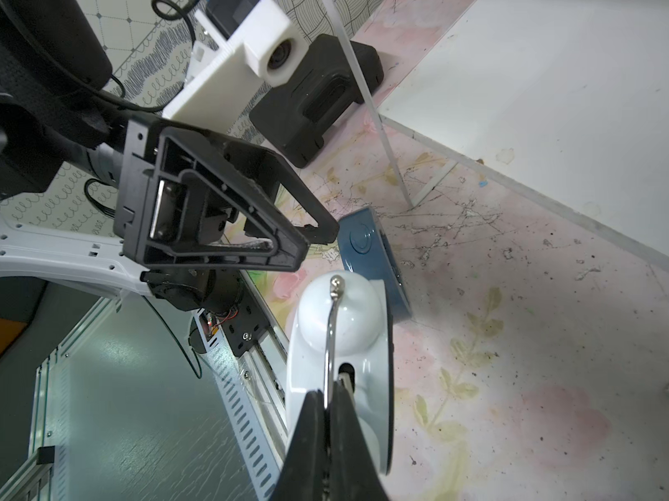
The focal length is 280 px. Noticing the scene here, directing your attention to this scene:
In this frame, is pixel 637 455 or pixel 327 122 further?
pixel 327 122

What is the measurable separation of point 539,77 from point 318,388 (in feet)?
0.808

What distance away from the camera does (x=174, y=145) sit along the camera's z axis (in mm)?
128

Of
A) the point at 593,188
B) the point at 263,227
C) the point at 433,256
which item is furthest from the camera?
the point at 433,256

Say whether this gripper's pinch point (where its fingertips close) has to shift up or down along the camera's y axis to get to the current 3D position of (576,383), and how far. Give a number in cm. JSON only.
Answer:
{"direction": "down", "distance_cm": 6.1}

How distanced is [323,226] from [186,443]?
40.1 cm

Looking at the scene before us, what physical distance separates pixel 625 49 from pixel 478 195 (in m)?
0.185

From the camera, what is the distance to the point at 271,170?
0.214 metres

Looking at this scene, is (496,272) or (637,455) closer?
(637,455)

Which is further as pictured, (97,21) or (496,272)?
(97,21)

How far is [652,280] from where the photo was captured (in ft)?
0.867

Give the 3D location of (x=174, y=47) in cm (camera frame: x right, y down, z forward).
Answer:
(-29.3, -34.5, 49.3)

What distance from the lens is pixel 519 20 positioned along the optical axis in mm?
235

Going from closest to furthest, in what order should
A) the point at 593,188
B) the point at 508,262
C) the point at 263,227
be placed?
the point at 263,227 → the point at 593,188 → the point at 508,262

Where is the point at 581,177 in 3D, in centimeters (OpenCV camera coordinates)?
(14.4, -4.0, 17.0)

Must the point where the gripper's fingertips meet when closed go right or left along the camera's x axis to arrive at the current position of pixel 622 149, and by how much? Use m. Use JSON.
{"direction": "right", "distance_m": 0.167}

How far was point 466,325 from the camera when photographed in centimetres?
31.4

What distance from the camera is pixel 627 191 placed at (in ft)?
0.517

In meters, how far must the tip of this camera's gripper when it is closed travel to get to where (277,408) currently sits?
0.320

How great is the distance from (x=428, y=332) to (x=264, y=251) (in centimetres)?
25.1

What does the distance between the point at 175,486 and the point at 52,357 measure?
56.1 cm

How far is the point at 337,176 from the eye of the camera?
48.7 centimetres

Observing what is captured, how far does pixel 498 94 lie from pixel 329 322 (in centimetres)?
21.5

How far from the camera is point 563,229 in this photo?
0.309 m

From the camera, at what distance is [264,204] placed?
0.441 feet

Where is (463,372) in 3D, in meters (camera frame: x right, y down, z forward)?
(0.132, 0.117, 0.299)

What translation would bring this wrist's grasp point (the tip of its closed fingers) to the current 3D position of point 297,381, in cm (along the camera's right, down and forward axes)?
(-1.1, -0.1, 1.5)
